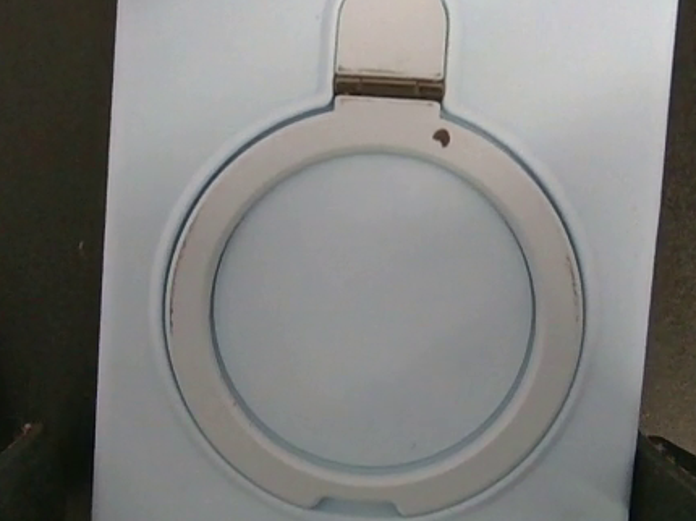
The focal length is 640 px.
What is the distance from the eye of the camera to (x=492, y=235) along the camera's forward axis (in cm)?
8.6

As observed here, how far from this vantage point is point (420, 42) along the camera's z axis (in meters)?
0.08

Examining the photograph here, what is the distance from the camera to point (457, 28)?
0.08 metres

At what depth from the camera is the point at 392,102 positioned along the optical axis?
0.08 meters

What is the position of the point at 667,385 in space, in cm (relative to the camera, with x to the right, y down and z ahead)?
(4.7, 1.9, 9.5)

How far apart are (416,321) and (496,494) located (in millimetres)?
26

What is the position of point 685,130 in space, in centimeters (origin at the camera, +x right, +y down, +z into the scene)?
(4.9, -1.9, 9.3)

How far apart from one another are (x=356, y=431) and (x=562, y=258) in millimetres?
36

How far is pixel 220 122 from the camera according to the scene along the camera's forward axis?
0.08 meters

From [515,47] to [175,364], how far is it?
0.06 meters

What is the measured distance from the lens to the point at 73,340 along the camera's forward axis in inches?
3.85

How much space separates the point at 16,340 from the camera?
3.86 inches

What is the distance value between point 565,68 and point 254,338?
5.5cm

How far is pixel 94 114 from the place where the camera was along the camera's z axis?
0.10 meters

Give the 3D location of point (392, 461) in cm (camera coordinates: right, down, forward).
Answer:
(0.6, 2.7, 8.7)

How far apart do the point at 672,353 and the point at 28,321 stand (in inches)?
3.86

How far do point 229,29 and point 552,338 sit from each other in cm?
6.0

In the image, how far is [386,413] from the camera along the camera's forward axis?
87mm
